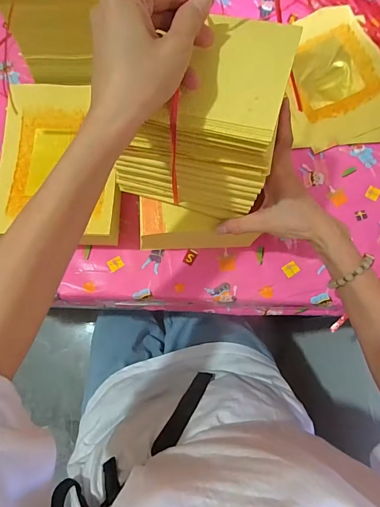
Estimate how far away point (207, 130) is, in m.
0.28
